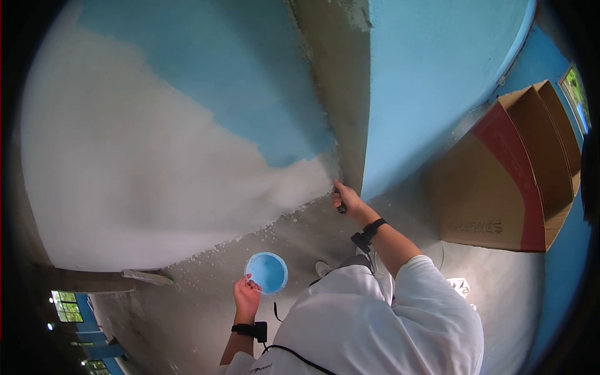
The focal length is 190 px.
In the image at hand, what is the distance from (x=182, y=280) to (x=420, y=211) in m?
2.44

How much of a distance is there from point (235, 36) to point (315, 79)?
9.01 inches

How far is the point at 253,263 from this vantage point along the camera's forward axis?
0.72 metres

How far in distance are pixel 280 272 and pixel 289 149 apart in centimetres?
46.5

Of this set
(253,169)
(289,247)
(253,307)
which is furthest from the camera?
(289,247)

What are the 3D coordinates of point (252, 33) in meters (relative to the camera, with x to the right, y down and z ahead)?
(-0.086, -0.248, 0.255)

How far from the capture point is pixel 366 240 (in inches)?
20.02

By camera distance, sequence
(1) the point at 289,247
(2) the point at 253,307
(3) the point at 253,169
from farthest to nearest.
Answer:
(1) the point at 289,247, (3) the point at 253,169, (2) the point at 253,307

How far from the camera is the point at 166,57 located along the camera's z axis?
242mm

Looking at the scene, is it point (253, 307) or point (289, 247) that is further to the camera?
point (289, 247)

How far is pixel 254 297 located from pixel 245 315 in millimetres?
91

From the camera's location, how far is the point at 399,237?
0.40 m

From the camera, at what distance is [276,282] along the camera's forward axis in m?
0.69

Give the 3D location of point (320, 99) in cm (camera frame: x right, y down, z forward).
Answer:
(4.9, -21.8, 50.3)

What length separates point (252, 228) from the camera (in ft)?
5.12

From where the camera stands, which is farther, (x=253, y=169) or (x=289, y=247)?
(x=289, y=247)

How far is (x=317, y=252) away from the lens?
1.42 meters

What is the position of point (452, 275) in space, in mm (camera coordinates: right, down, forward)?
(1190, 773, 1036)

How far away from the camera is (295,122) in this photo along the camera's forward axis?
0.55 meters

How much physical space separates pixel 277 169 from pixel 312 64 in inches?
18.96

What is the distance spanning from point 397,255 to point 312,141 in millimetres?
472

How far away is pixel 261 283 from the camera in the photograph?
72.3cm
